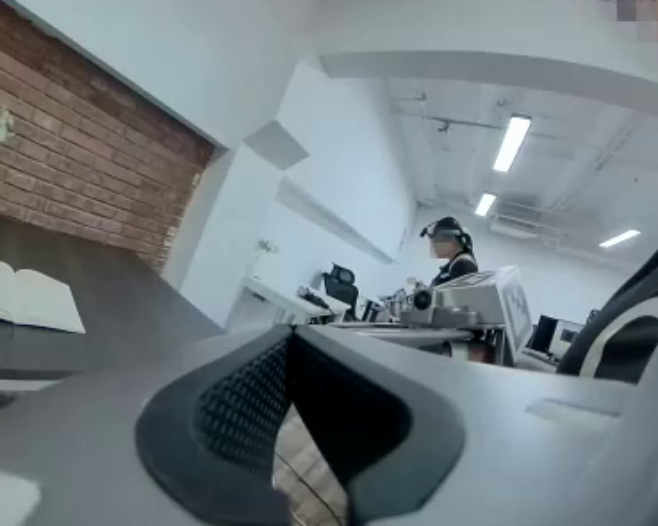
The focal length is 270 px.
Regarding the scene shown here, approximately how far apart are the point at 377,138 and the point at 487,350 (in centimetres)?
293.1

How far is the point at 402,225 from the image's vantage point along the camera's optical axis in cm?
462.2

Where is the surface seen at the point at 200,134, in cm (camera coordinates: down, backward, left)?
(-58.2, -105.5, 59.3)

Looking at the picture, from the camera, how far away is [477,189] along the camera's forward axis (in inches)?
168.36

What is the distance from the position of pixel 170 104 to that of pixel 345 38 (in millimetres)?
1008

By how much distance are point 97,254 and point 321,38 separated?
1583mm

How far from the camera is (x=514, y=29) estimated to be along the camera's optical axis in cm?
84.9

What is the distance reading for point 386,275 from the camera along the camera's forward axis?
529.1 cm

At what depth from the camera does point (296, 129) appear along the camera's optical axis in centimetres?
125.8

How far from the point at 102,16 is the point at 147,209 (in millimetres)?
827

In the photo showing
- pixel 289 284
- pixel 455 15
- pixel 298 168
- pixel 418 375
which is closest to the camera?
pixel 418 375

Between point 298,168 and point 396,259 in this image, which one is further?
point 396,259

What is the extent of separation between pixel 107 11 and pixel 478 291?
1.206 m

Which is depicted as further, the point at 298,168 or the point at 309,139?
the point at 298,168

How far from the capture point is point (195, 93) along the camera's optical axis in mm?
893

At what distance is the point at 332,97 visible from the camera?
180.3 centimetres

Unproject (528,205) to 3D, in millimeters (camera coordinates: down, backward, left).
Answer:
(-823, -4213, -3522)

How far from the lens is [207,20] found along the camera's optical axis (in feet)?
2.515

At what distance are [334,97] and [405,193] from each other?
2.702 meters

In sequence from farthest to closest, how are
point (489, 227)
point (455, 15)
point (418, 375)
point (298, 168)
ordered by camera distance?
point (489, 227) > point (298, 168) > point (455, 15) > point (418, 375)

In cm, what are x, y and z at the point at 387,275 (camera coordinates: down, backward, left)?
(25.3, -527.0, -112.7)

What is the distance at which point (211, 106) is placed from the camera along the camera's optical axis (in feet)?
3.232

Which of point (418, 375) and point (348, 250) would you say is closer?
point (418, 375)
